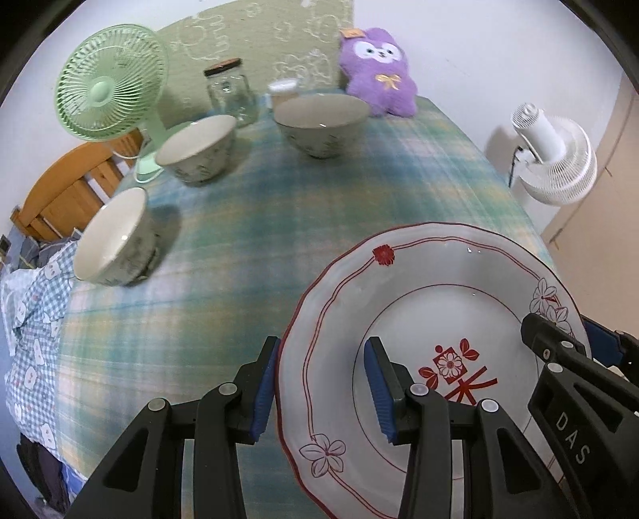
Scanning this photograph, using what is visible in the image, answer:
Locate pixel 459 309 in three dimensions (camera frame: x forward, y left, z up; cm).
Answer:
(12.9, -8.2, -1.9)

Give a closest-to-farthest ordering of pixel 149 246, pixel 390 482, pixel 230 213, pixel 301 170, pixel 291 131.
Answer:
pixel 390 482
pixel 149 246
pixel 291 131
pixel 230 213
pixel 301 170

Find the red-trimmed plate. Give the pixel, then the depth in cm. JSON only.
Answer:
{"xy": [435, 320], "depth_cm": 12.9}

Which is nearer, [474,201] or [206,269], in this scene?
[206,269]

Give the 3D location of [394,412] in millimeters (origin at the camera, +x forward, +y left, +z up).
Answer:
(68, -23, -43)

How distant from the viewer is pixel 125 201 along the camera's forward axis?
0.214 metres

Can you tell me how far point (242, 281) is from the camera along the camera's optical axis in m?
0.222

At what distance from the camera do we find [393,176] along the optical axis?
27.9cm

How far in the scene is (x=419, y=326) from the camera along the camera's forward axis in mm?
129

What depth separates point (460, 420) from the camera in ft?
0.208

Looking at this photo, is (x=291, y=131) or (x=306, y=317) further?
(x=291, y=131)

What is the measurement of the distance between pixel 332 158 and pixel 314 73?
0.993 ft

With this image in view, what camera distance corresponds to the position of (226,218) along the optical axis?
26.5 cm

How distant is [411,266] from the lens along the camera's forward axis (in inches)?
5.28

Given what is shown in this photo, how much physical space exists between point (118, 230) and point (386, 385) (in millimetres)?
322

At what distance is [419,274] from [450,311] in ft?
0.096

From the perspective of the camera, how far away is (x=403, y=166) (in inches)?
11.41

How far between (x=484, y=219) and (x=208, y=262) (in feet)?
1.033
